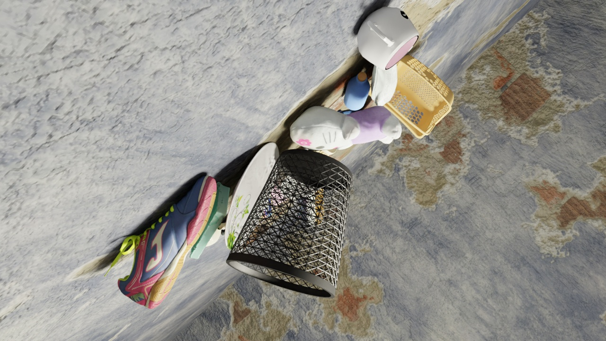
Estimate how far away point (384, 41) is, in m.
0.63
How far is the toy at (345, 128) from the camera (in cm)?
84.8
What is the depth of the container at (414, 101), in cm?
107.4
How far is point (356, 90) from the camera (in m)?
0.89
